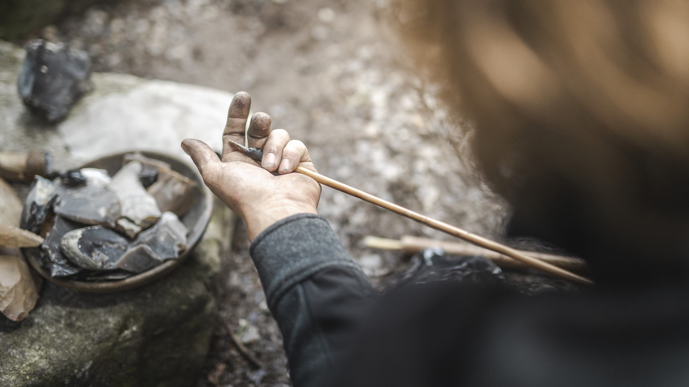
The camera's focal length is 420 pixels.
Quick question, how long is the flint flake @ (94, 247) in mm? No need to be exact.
87 mm
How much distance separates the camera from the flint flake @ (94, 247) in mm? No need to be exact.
558 mm
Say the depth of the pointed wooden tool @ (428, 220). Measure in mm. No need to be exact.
512 mm
